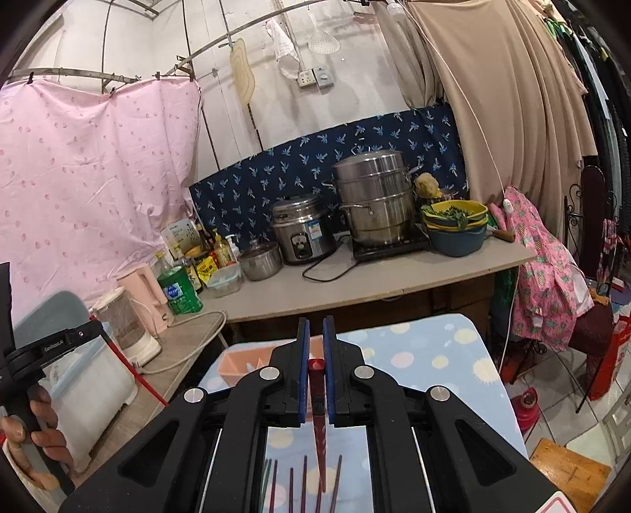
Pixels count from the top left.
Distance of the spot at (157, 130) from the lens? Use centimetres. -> approximately 87.0 centimetres
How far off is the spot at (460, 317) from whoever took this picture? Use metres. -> approximately 0.505 metres
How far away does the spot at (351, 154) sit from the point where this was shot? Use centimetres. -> approximately 105.4 centimetres
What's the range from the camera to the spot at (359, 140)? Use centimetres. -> approximately 101.7 centimetres
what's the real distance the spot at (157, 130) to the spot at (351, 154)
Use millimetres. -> approximately 969 millimetres
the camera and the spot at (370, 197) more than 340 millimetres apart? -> yes
